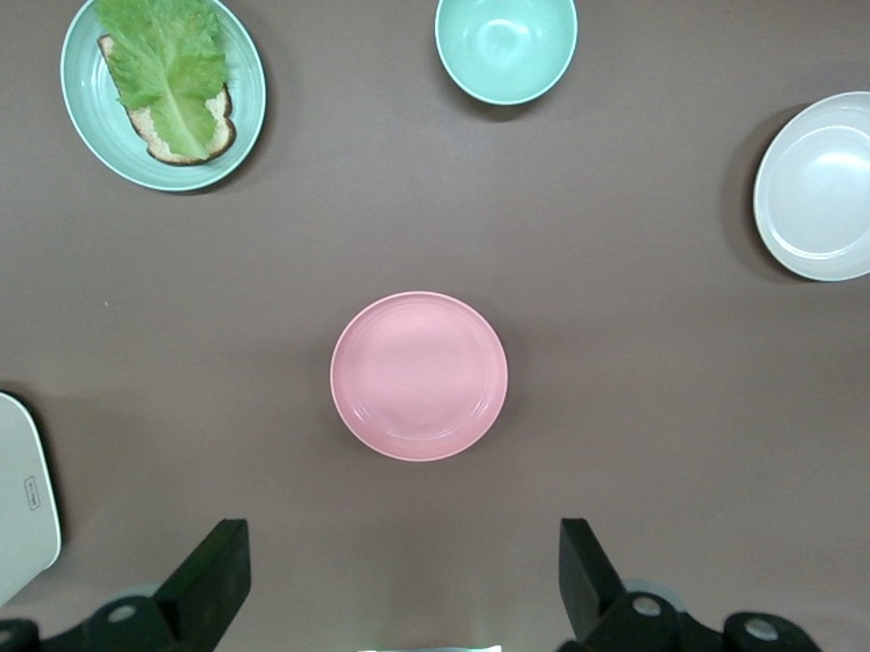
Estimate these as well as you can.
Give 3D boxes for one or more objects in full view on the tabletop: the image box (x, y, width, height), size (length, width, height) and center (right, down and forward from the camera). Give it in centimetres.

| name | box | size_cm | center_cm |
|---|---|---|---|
| pink plate | [330, 292, 177, 170] | [19.1, 18.9, 1.9] | [-1.8, 5.9, 60.1] |

